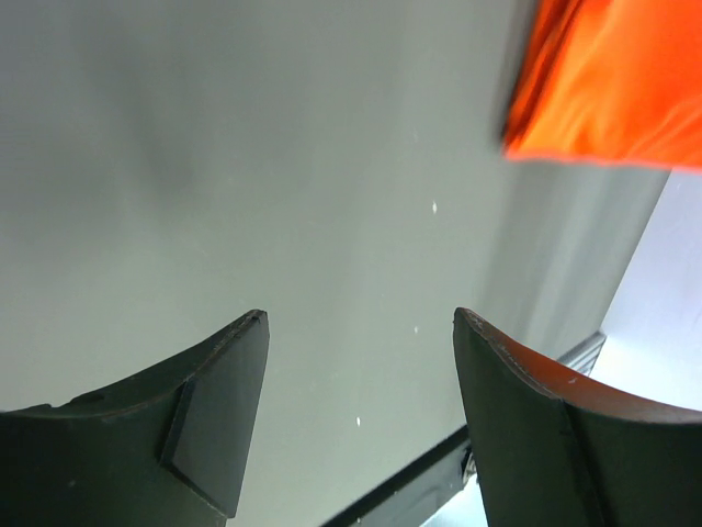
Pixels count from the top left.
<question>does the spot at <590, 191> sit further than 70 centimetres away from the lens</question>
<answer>no</answer>
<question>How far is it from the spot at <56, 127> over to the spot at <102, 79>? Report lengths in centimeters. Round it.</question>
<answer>2 centimetres</answer>
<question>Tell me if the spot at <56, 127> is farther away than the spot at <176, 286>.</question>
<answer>no</answer>
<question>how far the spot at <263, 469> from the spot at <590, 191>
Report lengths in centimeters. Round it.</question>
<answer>42 centimetres</answer>
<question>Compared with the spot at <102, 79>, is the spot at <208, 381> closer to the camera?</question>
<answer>yes</answer>
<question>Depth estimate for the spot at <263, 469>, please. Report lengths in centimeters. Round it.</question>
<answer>30 centimetres</answer>
